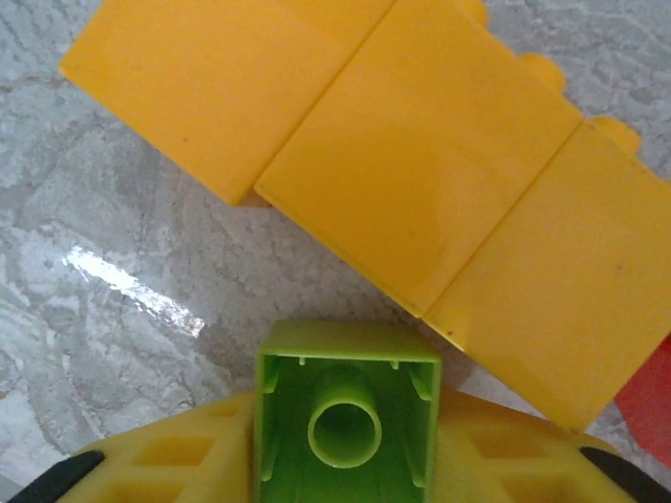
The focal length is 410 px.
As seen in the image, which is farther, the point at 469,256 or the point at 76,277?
the point at 76,277

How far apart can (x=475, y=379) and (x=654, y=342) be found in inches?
1.58

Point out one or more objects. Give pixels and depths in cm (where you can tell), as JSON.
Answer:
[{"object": "long yellow-orange lego", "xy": [419, 157], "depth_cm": 5.9}, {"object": "lime green lego", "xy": [349, 409]}, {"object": "red lego", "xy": [649, 409]}]

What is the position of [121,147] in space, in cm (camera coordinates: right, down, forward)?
(-4.7, -2.3, 8.9)

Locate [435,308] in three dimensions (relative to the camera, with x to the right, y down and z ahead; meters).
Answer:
(0.015, 0.008, 0.061)

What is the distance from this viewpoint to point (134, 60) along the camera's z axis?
57 millimetres

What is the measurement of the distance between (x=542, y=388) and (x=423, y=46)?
54 millimetres

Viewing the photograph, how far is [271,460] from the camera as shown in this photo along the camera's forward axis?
0.248 ft

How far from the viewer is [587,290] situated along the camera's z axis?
0.199 ft

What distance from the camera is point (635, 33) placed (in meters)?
0.09

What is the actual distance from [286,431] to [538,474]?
0.05m

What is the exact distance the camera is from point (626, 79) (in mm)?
89

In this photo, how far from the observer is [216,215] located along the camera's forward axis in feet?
0.30

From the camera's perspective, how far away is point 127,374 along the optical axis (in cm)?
9.3

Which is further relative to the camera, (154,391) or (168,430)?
(154,391)

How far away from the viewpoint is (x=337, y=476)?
3.22 inches

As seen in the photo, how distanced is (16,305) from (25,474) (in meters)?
0.04
